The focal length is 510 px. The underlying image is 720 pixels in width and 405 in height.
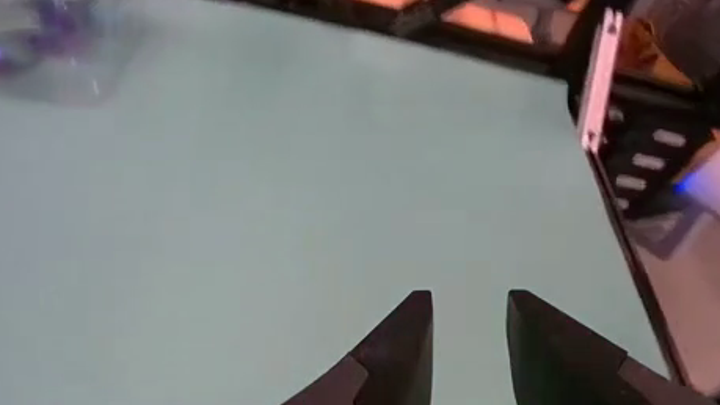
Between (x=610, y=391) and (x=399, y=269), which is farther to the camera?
(x=399, y=269)

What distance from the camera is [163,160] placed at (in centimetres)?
40.2

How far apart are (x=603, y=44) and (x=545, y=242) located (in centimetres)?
26.3

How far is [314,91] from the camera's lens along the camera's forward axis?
0.496 metres

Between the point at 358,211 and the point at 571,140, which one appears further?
the point at 571,140

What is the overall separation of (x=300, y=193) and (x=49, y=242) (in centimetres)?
16.5

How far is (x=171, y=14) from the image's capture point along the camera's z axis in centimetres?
52.9

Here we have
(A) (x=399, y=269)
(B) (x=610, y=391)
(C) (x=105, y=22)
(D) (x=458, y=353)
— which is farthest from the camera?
(C) (x=105, y=22)

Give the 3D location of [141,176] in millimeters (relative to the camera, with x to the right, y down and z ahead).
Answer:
(-156, -18, 388)

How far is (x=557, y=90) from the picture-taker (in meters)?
0.600

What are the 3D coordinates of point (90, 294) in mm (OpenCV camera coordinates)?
(-159, 55, 320)

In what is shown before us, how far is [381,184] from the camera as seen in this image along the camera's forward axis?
43.1 centimetres

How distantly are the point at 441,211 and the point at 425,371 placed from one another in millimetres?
348

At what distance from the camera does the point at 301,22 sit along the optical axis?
1.875 ft

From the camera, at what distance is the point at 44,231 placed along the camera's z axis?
13.52 inches

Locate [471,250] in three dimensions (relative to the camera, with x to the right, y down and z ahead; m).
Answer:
(0.091, 0.039, 0.402)

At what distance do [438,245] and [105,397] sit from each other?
240 millimetres

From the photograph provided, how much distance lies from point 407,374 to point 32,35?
505 millimetres

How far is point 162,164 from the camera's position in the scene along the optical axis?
0.400 meters

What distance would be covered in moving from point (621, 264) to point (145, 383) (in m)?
0.379

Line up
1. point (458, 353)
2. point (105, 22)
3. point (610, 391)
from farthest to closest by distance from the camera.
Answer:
point (105, 22) > point (458, 353) > point (610, 391)

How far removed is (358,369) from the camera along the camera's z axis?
0.068 meters

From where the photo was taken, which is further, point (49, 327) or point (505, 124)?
point (505, 124)
